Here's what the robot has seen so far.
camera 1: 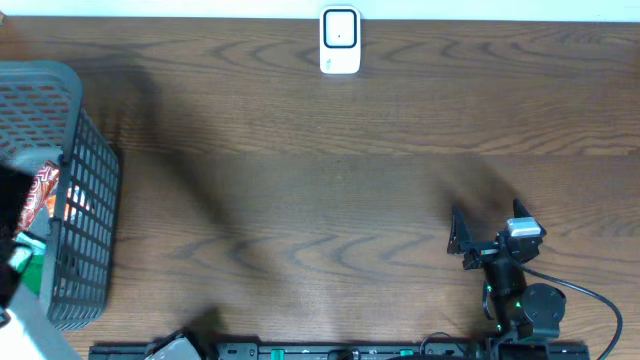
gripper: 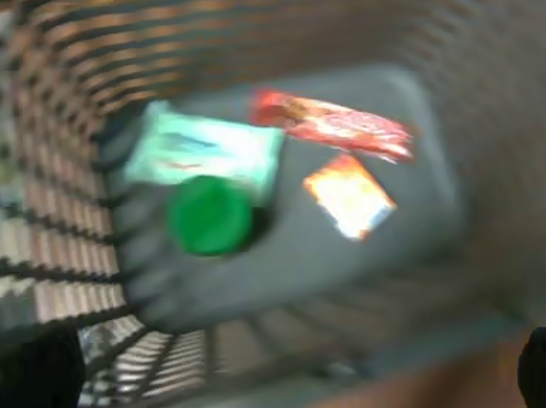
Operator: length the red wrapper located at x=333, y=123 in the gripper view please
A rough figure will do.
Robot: 18 centimetres
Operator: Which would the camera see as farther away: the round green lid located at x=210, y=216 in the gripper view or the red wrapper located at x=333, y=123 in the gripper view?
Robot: the red wrapper
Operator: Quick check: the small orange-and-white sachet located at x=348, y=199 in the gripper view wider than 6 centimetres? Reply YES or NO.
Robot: YES
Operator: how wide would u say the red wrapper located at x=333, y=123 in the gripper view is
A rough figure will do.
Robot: 5 centimetres
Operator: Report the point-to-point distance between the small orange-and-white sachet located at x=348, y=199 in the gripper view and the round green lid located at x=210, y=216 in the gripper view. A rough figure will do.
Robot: 15 centimetres
